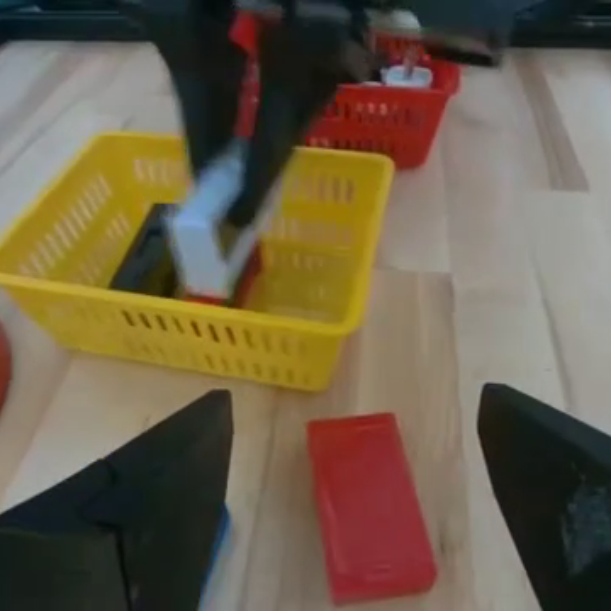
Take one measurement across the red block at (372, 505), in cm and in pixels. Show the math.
True size ≈ 3.4 cm
Edges: (318, 514), (417, 499)
Size in the image = √((417 − 318)² + (514 − 499)²) = 100 px
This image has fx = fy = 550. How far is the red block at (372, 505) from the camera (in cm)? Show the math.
Depth = focal length × true size ÷ size in the image = 550 × 3.4 ÷ 100 = 18.7 cm
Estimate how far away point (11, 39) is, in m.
0.53
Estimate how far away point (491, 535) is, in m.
0.19
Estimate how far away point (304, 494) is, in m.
0.21
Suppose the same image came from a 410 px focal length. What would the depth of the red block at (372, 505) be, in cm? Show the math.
Depth = focal length × true size ÷ size in the image = 410 × 3.4 ÷ 100 = 13.9 cm
